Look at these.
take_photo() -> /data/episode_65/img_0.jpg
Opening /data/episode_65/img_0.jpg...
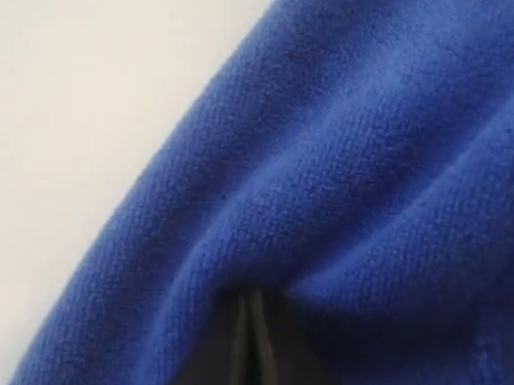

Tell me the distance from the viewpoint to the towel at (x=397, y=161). 11.2 centimetres
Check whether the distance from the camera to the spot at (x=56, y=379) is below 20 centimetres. yes
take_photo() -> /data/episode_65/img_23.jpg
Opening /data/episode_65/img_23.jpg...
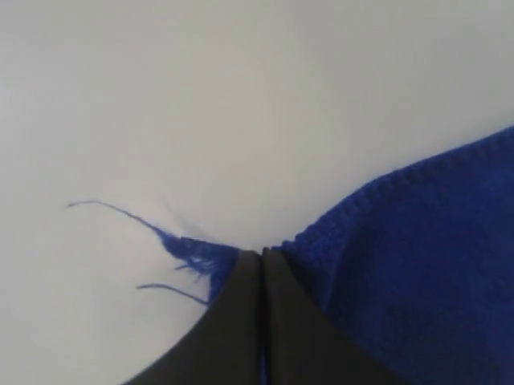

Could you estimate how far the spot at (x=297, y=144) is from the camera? 13.8 centimetres
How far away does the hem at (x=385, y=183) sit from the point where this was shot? 12.8 centimetres
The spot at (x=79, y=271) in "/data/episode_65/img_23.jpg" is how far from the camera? 13.9 centimetres
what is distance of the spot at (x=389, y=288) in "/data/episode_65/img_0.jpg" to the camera 10.9 centimetres
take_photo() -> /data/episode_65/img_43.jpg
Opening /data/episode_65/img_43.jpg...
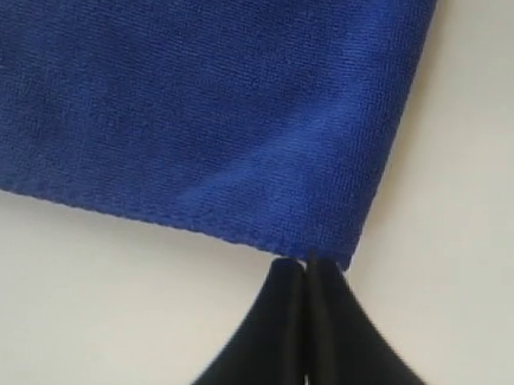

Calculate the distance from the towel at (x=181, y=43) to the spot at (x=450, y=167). 10.3 centimetres
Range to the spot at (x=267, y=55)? 19.1 centimetres
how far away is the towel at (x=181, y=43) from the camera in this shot 19.0 centimetres
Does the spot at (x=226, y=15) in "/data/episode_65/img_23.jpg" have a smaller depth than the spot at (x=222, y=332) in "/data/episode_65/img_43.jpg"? yes
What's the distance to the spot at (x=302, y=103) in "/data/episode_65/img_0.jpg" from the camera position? 11.5 centimetres
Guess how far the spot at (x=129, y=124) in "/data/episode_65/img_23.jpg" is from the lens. 14.3 centimetres
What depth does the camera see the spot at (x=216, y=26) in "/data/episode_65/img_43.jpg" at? 18.9 centimetres
